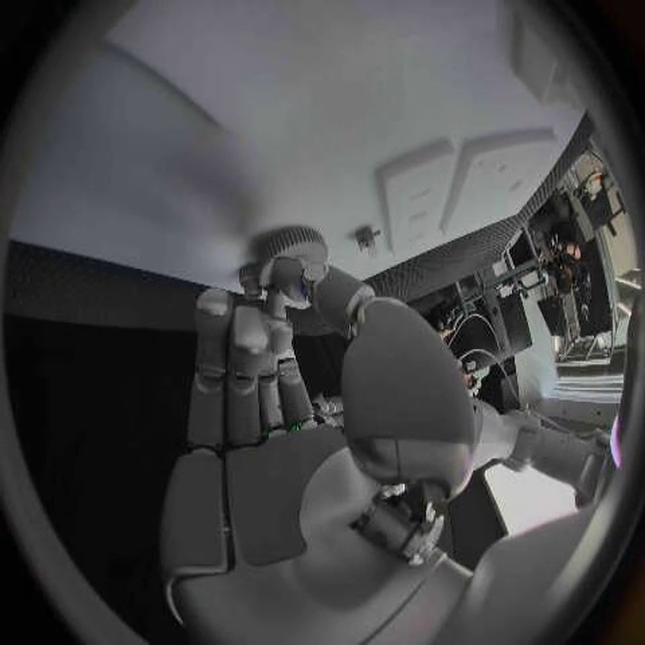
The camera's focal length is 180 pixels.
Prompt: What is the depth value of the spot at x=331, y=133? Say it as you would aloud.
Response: seven centimetres

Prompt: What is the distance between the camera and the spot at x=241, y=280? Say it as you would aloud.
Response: fifteen centimetres

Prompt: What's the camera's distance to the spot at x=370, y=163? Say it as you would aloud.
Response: nine centimetres

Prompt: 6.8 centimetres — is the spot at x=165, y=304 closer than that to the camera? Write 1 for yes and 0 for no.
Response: 0

